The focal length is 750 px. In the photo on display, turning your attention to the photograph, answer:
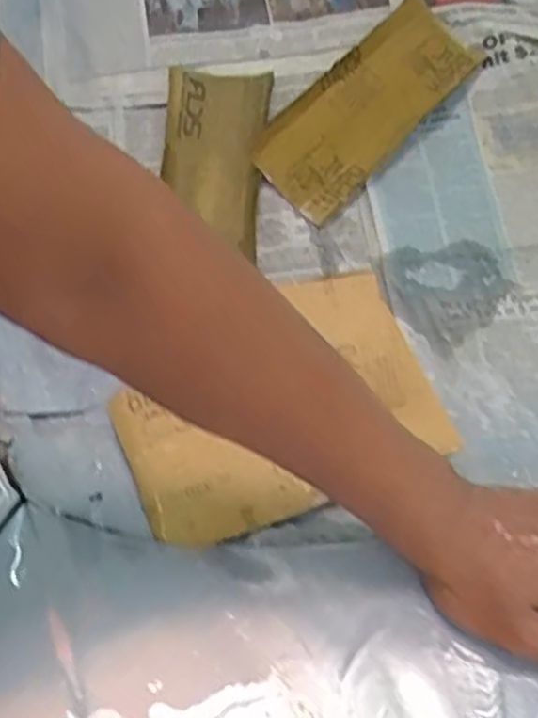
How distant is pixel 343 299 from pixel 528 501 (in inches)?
8.28

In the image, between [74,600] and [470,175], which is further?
[470,175]

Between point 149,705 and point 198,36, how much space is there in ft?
1.772

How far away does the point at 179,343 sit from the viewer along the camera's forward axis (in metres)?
0.325

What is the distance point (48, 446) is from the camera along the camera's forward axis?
0.533m

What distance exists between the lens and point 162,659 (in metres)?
0.420

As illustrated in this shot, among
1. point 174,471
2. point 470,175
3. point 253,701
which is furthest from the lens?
point 470,175

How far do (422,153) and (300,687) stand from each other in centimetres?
44.4

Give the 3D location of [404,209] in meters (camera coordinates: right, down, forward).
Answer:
(0.113, -0.125, 0.621)

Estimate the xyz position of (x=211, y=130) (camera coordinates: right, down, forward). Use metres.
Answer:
(-0.048, -0.191, 0.628)

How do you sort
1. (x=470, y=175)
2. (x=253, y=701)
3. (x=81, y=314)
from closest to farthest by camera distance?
1. (x=81, y=314)
2. (x=253, y=701)
3. (x=470, y=175)

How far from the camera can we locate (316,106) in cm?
61.8

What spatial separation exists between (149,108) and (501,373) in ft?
1.197

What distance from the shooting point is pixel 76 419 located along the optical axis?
55.7 centimetres

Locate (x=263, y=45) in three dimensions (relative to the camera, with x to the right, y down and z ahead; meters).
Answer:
(-0.004, -0.276, 0.662)

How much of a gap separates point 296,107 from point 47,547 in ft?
1.275

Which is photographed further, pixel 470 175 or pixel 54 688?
pixel 470 175

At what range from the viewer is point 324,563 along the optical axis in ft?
1.509

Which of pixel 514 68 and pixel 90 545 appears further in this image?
pixel 514 68

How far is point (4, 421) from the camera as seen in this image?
1.774 ft

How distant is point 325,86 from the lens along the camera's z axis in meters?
0.619

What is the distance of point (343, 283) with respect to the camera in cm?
57.9

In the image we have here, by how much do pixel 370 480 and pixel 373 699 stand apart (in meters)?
0.121
